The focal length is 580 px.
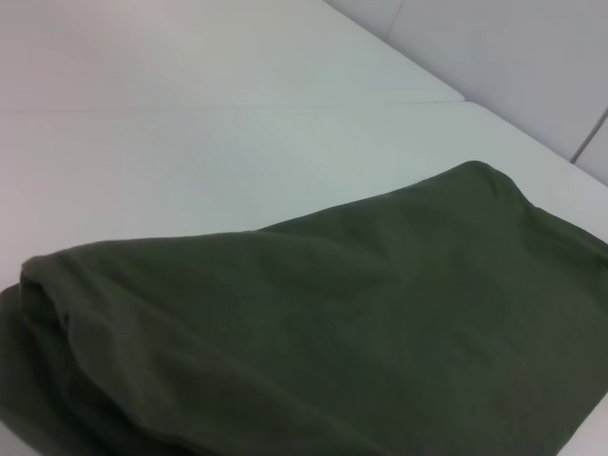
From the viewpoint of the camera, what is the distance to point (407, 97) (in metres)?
0.809

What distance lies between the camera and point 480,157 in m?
0.718

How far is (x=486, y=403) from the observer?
33.6cm

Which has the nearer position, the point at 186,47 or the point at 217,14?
the point at 186,47

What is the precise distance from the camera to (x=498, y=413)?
1.092 feet

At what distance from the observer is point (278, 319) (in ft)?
1.070

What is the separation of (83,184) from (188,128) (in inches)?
5.40

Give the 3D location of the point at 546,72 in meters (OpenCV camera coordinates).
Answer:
(0.364, -0.232, 0.853)

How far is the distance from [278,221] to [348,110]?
0.293 m

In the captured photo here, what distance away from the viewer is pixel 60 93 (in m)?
0.456

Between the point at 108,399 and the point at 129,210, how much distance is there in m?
0.157

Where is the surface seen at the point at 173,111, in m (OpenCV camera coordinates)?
(-0.108, -0.105, 0.506)

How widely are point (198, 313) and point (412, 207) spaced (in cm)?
26.4

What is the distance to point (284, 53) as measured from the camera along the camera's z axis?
0.758 metres

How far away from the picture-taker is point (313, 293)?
1.166 feet

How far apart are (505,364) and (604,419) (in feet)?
0.251

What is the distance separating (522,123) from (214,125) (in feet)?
1.856

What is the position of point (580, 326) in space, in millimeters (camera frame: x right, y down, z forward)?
(213, 71, 438)

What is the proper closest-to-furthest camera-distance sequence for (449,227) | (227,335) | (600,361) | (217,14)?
(227,335) → (600,361) → (449,227) → (217,14)

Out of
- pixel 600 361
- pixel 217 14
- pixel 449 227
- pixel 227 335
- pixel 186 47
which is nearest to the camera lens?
pixel 227 335

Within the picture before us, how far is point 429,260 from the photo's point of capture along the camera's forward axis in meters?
0.460

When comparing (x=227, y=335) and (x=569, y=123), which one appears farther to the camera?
(x=569, y=123)

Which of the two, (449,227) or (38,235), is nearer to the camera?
(38,235)
